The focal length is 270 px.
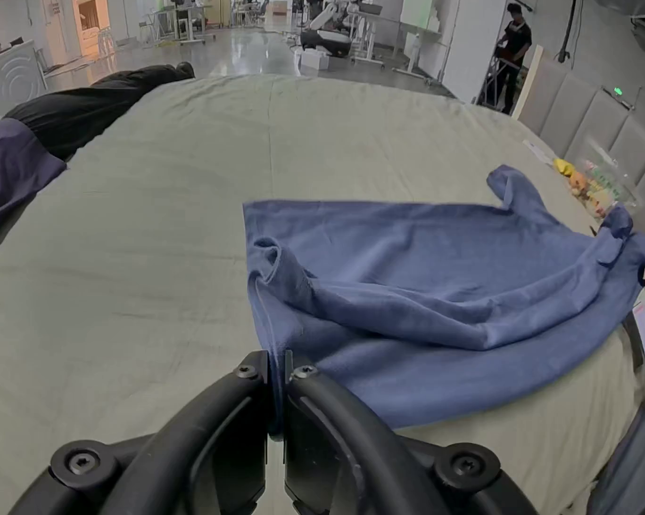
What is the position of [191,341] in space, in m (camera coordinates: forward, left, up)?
(0.221, 0.118, -0.081)

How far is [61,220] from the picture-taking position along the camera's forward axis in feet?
0.87

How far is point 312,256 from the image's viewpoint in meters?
0.29

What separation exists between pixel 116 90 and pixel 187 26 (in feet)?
16.84

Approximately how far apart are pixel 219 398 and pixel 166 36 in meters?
6.79

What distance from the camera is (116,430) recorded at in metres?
0.15

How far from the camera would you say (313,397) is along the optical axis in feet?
0.26

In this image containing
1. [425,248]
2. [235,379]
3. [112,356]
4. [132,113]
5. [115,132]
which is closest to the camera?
[235,379]

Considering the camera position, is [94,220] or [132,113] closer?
[94,220]

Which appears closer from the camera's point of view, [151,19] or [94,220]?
[94,220]

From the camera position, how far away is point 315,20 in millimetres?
2689

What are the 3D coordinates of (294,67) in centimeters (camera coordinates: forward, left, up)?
(253.0, 23.9, 214.8)

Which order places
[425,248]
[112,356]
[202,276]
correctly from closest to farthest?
1. [112,356]
2. [202,276]
3. [425,248]

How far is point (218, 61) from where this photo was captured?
2.60 metres

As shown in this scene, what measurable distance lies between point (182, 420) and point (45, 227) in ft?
1.40

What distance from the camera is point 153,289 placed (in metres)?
0.24

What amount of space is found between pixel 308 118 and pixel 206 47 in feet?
14.62

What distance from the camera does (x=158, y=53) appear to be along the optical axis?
9.722ft

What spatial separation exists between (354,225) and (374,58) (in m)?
4.26

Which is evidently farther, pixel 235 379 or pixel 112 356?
pixel 112 356

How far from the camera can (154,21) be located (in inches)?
134.58

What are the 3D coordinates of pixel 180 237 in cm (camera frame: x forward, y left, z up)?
(28.9, 16.8, 2.2)

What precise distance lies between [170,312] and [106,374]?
9.2 centimetres
